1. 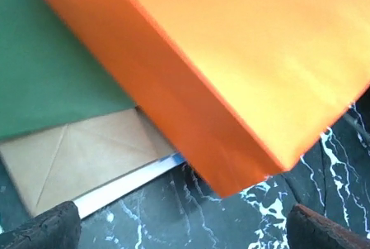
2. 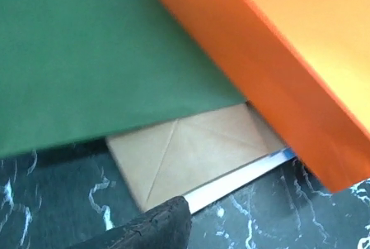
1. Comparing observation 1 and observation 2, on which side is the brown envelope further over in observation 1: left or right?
left
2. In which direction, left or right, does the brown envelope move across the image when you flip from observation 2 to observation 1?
left
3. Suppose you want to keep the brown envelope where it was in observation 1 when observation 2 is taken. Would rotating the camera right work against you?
no
